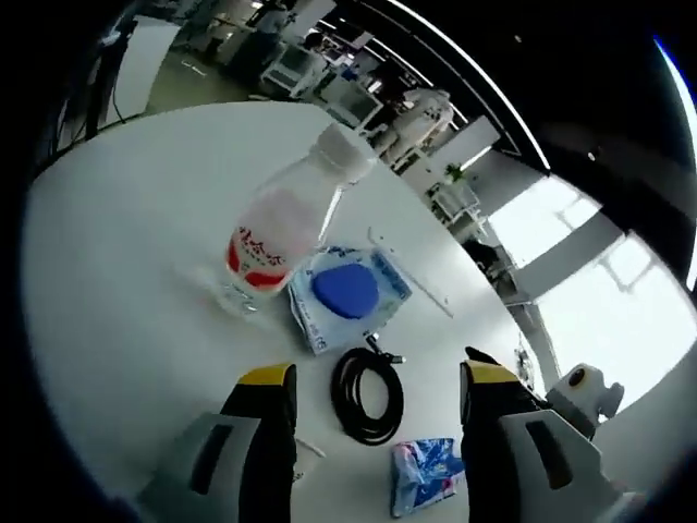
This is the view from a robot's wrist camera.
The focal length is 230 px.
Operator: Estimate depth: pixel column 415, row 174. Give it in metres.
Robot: 2.88 meters.
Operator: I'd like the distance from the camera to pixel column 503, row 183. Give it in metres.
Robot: 4.25 meters.
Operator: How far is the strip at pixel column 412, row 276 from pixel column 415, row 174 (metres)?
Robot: 2.76 meters.
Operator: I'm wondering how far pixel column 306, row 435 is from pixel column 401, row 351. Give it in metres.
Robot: 0.19 meters.
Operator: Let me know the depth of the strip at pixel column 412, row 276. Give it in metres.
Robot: 0.49 meters.
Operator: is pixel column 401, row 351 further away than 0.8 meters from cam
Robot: No.
